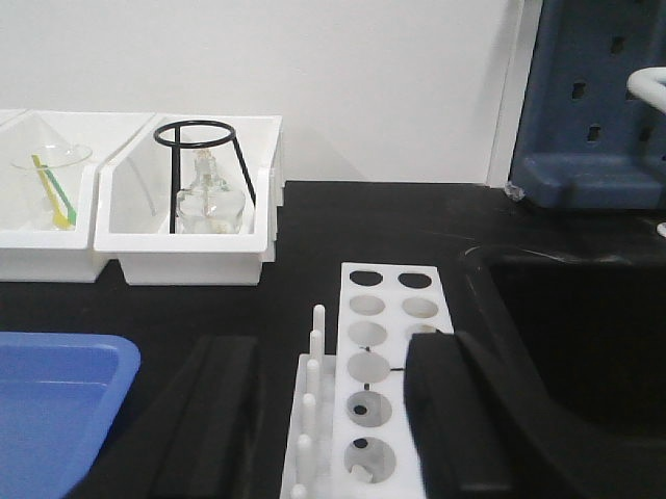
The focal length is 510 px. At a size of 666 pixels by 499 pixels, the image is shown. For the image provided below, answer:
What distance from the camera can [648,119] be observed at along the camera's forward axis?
68.0 cm

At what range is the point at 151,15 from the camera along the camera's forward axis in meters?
0.65

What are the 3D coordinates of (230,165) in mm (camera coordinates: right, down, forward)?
(-112, -76, 568)

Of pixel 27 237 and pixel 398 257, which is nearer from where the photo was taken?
pixel 27 237

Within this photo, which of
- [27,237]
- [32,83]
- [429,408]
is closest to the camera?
[429,408]

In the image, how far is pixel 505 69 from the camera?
676 millimetres

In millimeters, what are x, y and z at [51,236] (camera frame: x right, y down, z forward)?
(-250, 1, 465)

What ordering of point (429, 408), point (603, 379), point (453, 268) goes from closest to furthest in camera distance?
point (429, 408) → point (453, 268) → point (603, 379)

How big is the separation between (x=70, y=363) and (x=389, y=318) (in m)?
0.24

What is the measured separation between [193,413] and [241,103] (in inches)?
25.83

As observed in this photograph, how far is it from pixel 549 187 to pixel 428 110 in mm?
188

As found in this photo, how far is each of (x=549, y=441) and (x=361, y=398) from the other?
201 mm

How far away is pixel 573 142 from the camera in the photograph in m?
0.69

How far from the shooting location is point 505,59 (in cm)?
67.1

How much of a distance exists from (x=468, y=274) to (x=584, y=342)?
0.19 m

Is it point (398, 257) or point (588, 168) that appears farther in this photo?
point (588, 168)

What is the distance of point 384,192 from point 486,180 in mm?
153

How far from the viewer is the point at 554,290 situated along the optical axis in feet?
1.91

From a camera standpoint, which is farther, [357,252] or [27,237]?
[357,252]

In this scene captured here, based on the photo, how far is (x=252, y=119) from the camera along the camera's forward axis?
2.089 ft

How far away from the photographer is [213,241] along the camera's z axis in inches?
18.31

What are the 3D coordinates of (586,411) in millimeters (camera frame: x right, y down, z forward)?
(321, 224, 664)

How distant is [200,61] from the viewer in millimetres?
673
